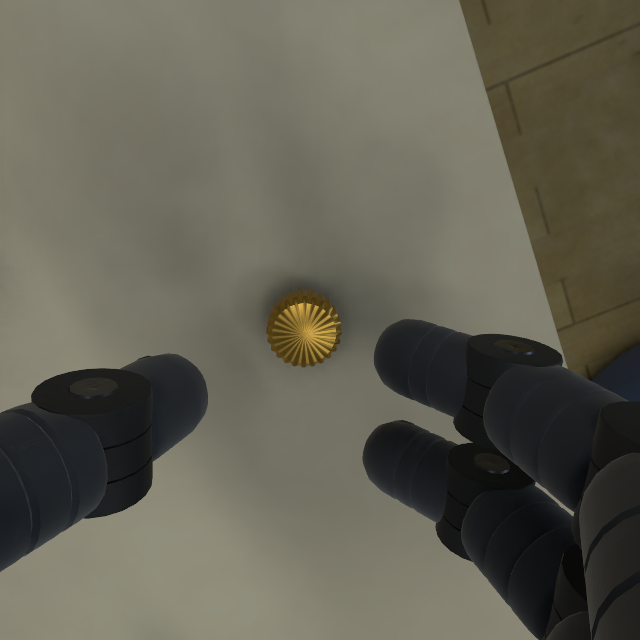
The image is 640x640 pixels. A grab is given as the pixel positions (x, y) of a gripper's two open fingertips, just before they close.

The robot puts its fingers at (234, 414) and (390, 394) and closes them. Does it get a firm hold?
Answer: No

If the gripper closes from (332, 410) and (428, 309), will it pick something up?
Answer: No

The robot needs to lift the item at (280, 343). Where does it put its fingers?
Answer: [[241, 327], [365, 320]]

